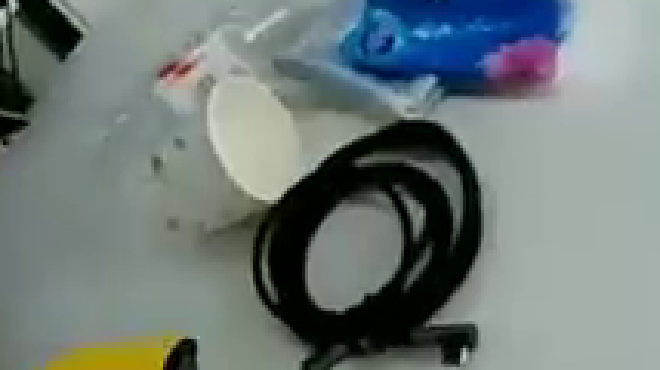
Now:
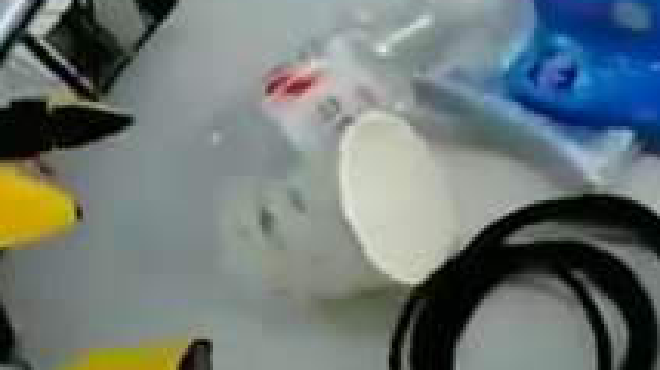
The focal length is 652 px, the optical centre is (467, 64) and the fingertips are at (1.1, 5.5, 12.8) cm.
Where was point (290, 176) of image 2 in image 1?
[176, 131]
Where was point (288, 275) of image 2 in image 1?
[174, 205]
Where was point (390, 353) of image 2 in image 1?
[253, 257]
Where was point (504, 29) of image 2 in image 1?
[339, 12]
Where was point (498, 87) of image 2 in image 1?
[336, 57]
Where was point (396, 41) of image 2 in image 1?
[260, 30]
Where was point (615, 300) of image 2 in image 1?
[420, 200]
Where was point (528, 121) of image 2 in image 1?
[359, 79]
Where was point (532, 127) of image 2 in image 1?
[361, 83]
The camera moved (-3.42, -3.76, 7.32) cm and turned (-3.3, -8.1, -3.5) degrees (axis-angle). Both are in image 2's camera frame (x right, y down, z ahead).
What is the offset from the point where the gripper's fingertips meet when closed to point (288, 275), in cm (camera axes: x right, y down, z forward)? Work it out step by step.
In image 1: (174, 205)
Lens distortion: large, but it mostly cancels out here
Corrected for the turn = (174, 205) rotated by (3.3, 8.1, 3.5) degrees = (275, 146)
Disparity in y = 146 − 275 = -129 px
Pixels from centre = 146 − 64 = 82 px
Depth = (focal length × move down − pixels from centre × move ahead) ÷ disparity = (652 × (-3.76) − 82 × 7.32) ÷ (-129) = (-2451.52 − 600.24) ÷ (-129) = -3051.76 ÷ (-129) = 23.7 cm
Right of the camera ≈ -6.9 cm
Down from the camera ≈ 8.2 cm
Offset = (right, down, depth) − fingertips = (-6.9, 8.2, 23.7) − (1.1, 5.5, 12.8) = (-8.0, 2.7, 10.9) cm
Between the fingers? no
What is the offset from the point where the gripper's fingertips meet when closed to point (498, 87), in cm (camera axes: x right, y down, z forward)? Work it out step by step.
In image 1: (336, 57)
Lens distortion: small
Corrected for the turn = (336, 57) rotated by (3.3, 8.1, 3.5) degrees = (431, 15)
Disparity in y = 15 − 87 = -72 px
Pixels from centre = 15 − 64 = -49 px
Depth = (focal length × move down − pixels from centre × move ahead) ÷ disparity = (652 × (-3.76) − (-49) × 7.32) ÷ (-72) = (-2451.52 − (-358.68)) ÷ (-72) = -2092.84 ÷ (-72) = 29.1 cm
Right of the camera = (x − centre x) × depth ÷ focal length = (498 − 467) × 29.1 ÷ 652 = 1.4 cm
Down from the camera = (y − centre y) × depth ÷ focal length = (87 − 64) × 29.1 ÷ 652 = 1.0 cm
Offset = (right, down, depth) − fingertips = (1.4, 1.0, 29.1) − (1.1, 5.5, 12.8) = (0.3, -4.5, 16.3) cm
Between the fingers? no
